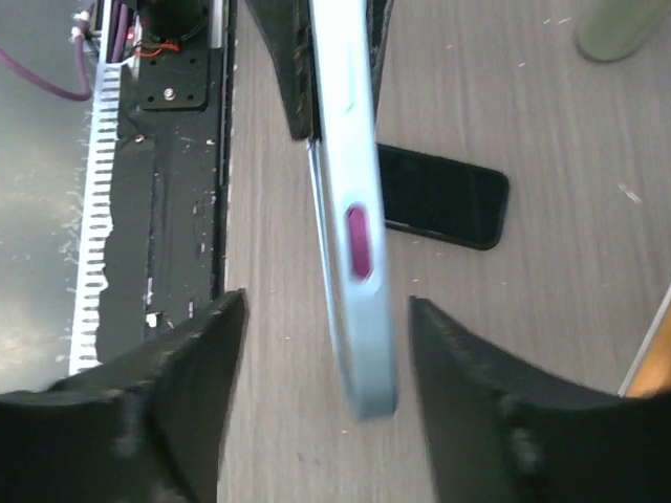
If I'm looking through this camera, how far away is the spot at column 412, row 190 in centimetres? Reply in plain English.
The spot at column 412, row 190 sits about 41.3 centimeters away.
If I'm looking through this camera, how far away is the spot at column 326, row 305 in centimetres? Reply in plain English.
The spot at column 326, row 305 sits about 40.7 centimeters away.
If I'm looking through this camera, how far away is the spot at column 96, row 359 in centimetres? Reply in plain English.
The spot at column 96, row 359 sits about 40.2 centimeters away.
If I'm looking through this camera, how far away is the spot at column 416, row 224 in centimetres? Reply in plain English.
The spot at column 416, row 224 sits about 40.7 centimeters away.
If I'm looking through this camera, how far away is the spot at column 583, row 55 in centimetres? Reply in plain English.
The spot at column 583, row 55 sits about 44.2 centimeters away.
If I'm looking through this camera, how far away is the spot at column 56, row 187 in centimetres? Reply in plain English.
The spot at column 56, row 187 sits about 43.6 centimeters away.
